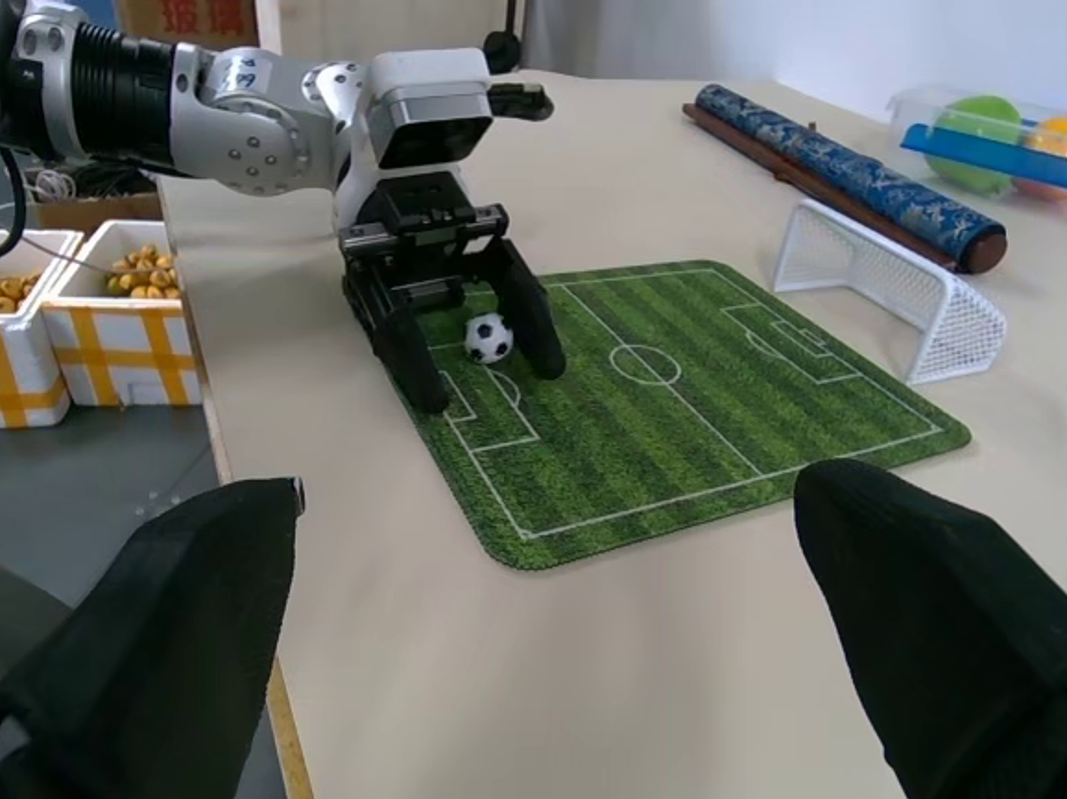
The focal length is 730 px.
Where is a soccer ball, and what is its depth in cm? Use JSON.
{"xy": [490, 340], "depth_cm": 32.6}
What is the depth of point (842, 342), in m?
0.386
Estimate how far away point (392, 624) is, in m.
0.215
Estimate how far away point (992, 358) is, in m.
0.379
